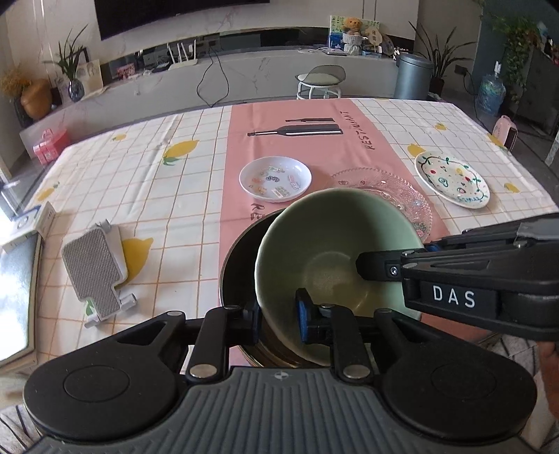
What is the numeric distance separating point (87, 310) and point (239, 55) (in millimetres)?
1774

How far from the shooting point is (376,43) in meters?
1.452

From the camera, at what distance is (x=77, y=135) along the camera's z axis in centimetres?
145.9

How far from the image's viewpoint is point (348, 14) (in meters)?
1.348

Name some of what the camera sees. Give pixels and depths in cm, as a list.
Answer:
- grey stand [96,271]: 22.6 cm
- pink runner [290,154]: 41.0 cm

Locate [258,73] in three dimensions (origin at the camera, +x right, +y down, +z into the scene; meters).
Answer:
(-0.144, -1.042, 1.469)

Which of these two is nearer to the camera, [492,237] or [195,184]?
[492,237]

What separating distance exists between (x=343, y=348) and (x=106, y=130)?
2110 millimetres

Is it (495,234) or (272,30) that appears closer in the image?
(495,234)

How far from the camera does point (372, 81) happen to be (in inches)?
61.11

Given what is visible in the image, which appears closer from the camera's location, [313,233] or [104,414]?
[104,414]

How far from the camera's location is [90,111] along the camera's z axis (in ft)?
4.505

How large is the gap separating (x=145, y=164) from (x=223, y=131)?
0.531ft

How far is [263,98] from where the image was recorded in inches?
63.50

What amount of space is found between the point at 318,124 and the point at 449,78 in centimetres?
231.8

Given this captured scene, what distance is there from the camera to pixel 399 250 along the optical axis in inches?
5.35

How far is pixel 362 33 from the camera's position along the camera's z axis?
1420 mm

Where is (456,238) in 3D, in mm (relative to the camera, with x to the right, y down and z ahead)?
(102, 3, 127)
